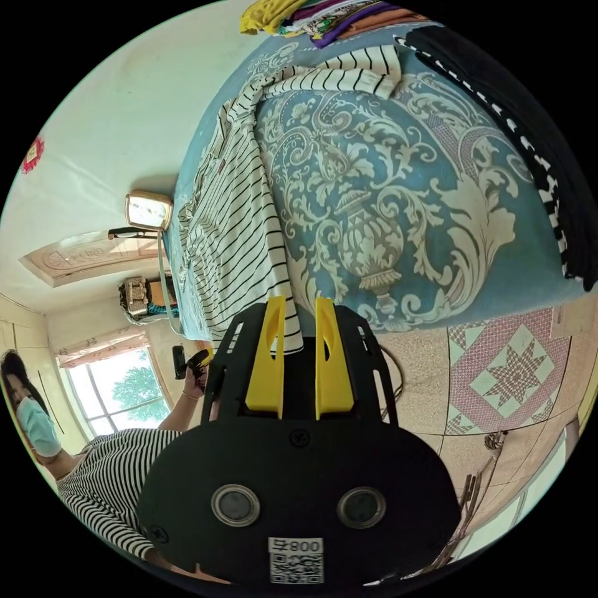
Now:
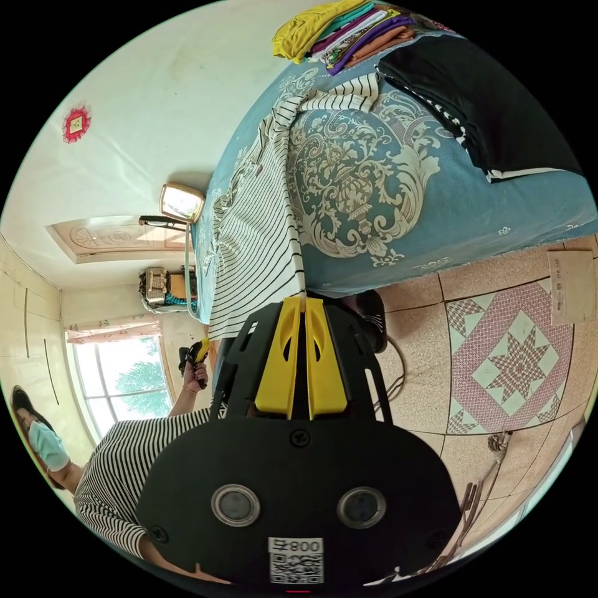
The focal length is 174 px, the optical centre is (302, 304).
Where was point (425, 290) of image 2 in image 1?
hidden
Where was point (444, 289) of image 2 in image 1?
hidden
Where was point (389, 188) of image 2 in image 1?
[432, 251]
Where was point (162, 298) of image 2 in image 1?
[144, 309]
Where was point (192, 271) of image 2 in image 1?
[168, 276]
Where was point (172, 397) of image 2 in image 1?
[169, 403]
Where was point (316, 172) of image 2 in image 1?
[304, 191]
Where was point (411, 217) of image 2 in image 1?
[459, 304]
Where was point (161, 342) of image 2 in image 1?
[150, 353]
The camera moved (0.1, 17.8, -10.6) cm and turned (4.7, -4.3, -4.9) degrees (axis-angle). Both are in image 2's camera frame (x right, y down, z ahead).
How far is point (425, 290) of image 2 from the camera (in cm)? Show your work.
In image 1: hidden, so can't triangulate
Estimated depth ≈ 79.5 cm
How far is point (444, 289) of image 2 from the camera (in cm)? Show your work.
In image 1: hidden, so can't triangulate
Estimated depth ≈ 71.9 cm
